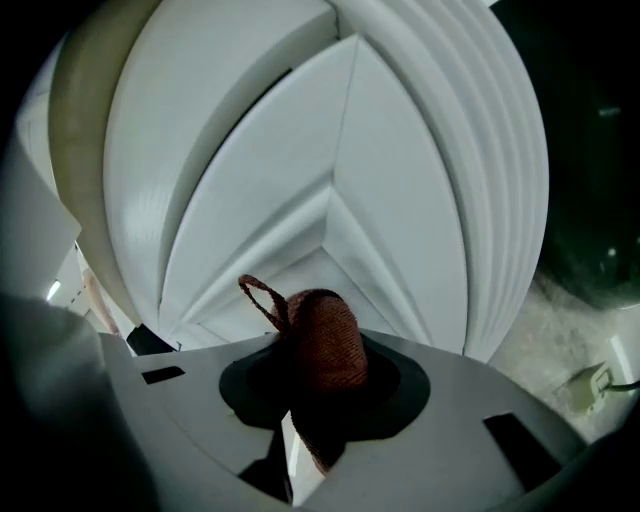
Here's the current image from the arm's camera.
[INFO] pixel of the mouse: Not found
[INFO] bunched dark red cloth pixel: (x=326, y=344)
[INFO] lens-to-spot at pixel (x=348, y=385) distance: 2.3 inches
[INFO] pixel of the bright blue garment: Not found
